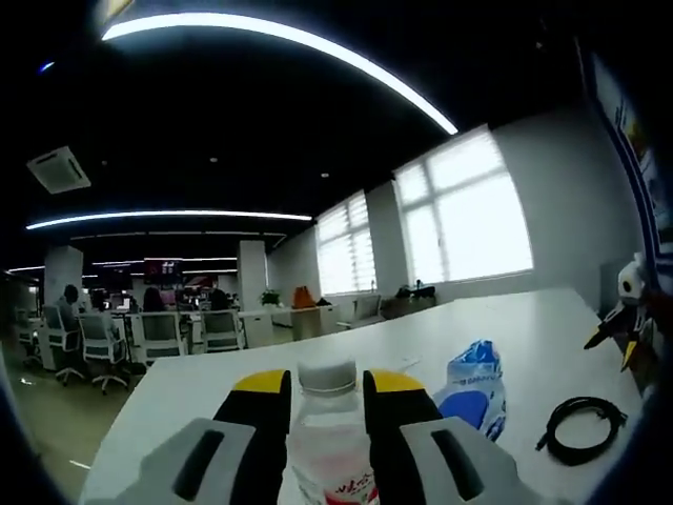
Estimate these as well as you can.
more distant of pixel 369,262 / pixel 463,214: pixel 369,262
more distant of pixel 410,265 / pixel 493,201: pixel 410,265
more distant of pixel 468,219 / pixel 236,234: pixel 236,234
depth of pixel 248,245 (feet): 18.8
